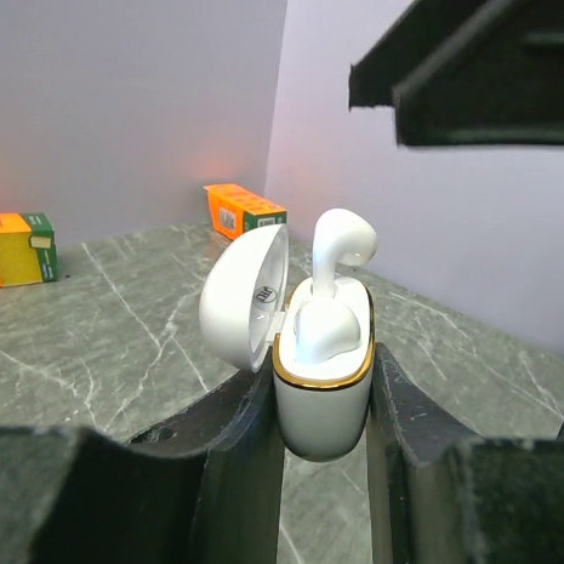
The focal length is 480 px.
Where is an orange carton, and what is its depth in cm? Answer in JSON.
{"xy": [7, 248], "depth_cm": 56.3}
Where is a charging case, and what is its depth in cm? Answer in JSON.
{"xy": [245, 314], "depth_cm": 10.4}
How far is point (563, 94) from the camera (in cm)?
11.7
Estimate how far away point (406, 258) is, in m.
0.842
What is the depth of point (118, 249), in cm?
73.2
